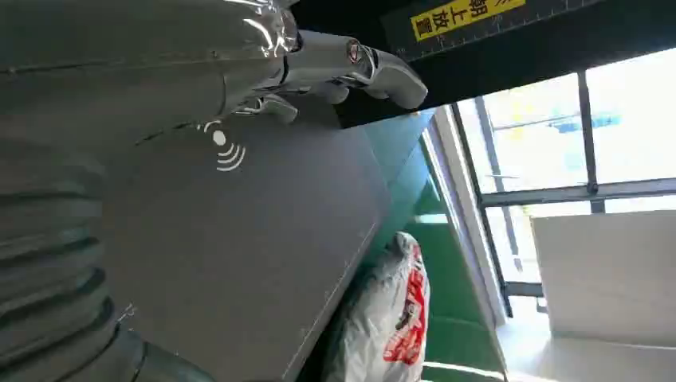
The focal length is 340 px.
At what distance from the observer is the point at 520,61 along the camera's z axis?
10.78 inches

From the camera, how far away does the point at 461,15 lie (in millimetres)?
276

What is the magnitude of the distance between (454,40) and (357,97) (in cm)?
11.2

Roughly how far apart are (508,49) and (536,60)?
0.02 metres

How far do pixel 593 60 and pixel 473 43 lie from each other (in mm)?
88

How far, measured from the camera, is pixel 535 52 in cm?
26.7

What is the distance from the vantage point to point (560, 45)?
0.26m

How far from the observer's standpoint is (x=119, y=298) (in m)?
0.18

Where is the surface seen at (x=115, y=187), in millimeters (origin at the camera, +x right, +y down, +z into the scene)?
(-127, -3, 187)

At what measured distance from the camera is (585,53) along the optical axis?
25.3 centimetres

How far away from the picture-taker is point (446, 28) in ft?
0.94

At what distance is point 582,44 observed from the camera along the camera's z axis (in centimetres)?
25.1

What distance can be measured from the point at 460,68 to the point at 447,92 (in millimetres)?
24

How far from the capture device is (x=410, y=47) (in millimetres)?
305

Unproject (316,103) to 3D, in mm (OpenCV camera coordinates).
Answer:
(-28, -94, 355)

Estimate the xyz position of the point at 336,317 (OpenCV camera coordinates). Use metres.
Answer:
(-0.007, 0.126, 0.343)

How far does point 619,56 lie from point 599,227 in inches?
84.76
